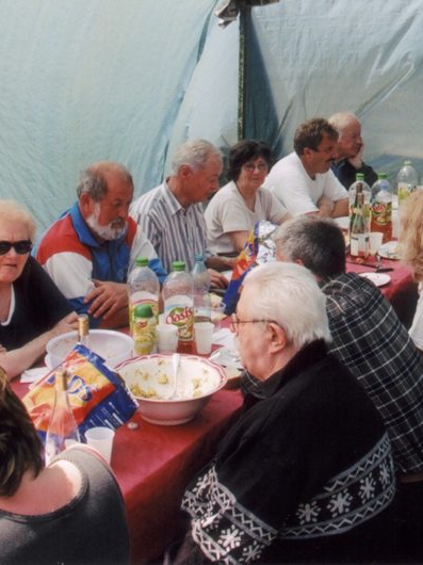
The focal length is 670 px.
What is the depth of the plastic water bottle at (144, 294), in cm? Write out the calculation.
Edges: (144, 257), (132, 334)
True span ≈ 38.5 cm
Span in pixels = √((144 - 132)² + (334 - 257)²) = 78 px
Depth = focal length · true span / span in pixels = 670 · 38.5 / 78 = 330.7 cm
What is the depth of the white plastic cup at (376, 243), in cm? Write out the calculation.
Edges: (376, 231), (375, 255)
True span ≈ 16.1 cm
Span in pixels = √((376 - 375)² + (255 - 231)²) = 24 px
Depth = focal length · true span / span in pixels = 670 · 16.1 / 24 = 449.5 cm
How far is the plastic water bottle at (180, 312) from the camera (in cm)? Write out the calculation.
Edges: (176, 261), (179, 352)
True span ≈ 39.8 cm
Span in pixels = √((179 - 176)² + (352 - 261)²) = 91 px
Depth = focal length · true span / span in pixels = 670 · 39.8 / 91 = 293.0 cm
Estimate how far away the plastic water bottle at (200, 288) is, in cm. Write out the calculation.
Edges: (199, 254), (203, 321)
True span ≈ 34.9 cm
Span in pixels = √((203 - 199)² + (321 - 254)²) = 67 px
Depth = focal length · true span / span in pixels = 670 · 34.9 / 67 = 349.0 cm
